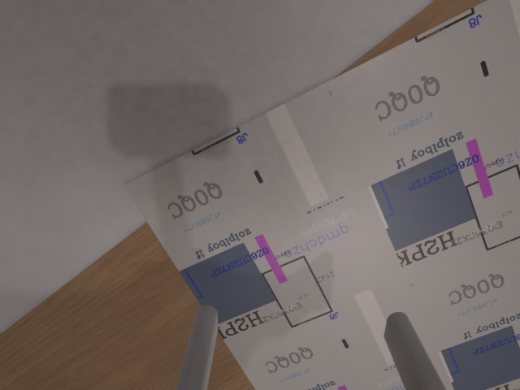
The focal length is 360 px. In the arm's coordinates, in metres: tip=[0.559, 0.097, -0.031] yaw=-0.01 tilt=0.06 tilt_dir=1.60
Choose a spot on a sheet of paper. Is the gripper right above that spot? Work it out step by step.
Sheet of paper: pixel (364, 217)
Where the gripper would land: (290, 240)
Offset right in the picture: about 0.039 m
Offset up in the picture: about 0.014 m
Picture right, in the arm's axes = (cos(yaw), sin(yaw)) = (cos(-0.01), sin(-0.01)) = (1.000, -0.010)
Picture up, in the arm's axes = (-sin(yaw), cos(yaw)) = (0.010, 1.000)
Move = offset right * picture right + offset up * picture up = 0.039 * (1.000, -0.010) + 0.014 * (0.010, 1.000) = (0.039, 0.014) m
Target = tip + move = (0.559, 0.097) + (0.039, 0.014) = (0.598, 0.111) m
Distance to move = sqrt(0.039^2 + 0.014^2) = 0.041 m
Lined up (within 0.02 m)? 0.041 >= 0.02, so no
